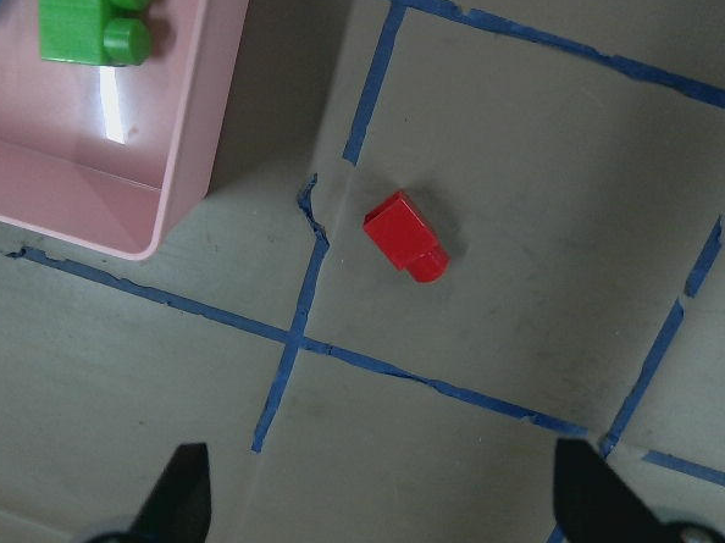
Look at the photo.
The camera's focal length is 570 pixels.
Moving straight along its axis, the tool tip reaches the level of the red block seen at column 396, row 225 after 8 in.
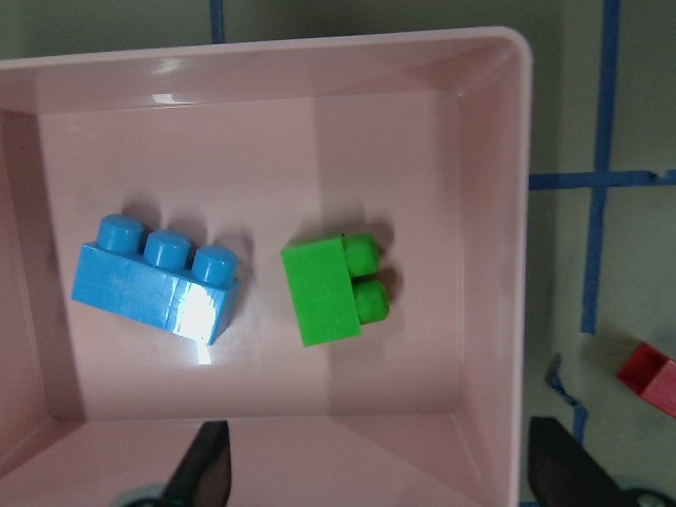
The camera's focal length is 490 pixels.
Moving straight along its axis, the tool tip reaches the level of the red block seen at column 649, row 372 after 6 in.
